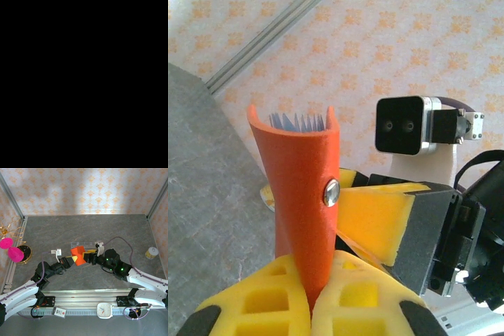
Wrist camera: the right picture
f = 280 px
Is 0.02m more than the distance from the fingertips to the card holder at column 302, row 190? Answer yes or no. no
